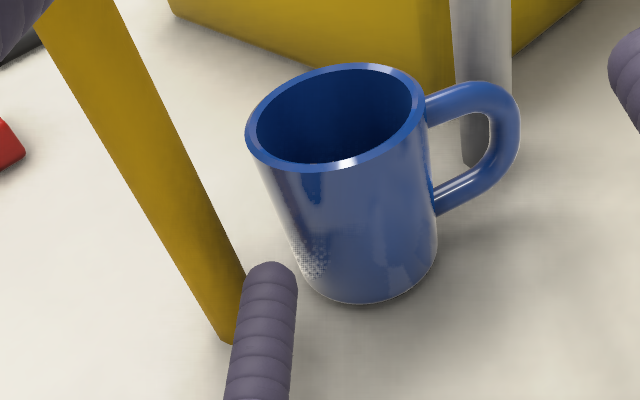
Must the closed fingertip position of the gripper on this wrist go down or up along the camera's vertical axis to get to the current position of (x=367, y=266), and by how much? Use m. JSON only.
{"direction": "down", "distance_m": 0.047}

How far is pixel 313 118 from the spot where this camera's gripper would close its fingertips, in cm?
8.0

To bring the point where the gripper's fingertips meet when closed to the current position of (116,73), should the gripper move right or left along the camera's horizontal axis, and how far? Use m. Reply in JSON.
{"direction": "left", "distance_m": 0.055}

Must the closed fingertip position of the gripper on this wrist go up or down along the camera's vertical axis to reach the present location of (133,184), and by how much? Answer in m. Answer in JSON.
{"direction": "down", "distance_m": 0.020}

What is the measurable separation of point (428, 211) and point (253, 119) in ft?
0.223

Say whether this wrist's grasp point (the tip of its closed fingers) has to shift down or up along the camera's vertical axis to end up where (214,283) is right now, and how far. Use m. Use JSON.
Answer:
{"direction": "down", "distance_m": 0.053}

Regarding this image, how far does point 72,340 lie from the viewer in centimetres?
23.7

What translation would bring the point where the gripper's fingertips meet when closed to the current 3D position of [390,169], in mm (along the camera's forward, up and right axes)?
(34, -15, 16)

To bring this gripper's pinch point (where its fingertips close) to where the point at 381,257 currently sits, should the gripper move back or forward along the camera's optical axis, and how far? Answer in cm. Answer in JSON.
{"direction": "forward", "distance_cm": 5.7}

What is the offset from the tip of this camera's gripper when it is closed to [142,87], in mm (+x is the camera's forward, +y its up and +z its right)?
(11, 4, -51)

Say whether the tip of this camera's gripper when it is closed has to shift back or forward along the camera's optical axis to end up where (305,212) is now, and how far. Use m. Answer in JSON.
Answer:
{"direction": "forward", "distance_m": 0.044}

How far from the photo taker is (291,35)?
1.139 feet

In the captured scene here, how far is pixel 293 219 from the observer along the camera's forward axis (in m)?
0.190

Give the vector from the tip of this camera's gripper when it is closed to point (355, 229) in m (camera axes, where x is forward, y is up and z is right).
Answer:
(0.046, -0.034, 0.007)

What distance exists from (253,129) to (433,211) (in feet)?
0.232

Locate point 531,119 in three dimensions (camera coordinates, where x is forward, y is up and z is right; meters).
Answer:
(0.273, 0.038, 0.100)

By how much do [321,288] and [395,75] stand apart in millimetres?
82

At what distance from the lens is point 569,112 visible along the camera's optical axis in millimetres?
271

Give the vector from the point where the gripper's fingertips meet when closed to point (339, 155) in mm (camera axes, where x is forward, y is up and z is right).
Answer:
(93, -7, 3)

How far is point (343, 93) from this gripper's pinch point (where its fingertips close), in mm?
77
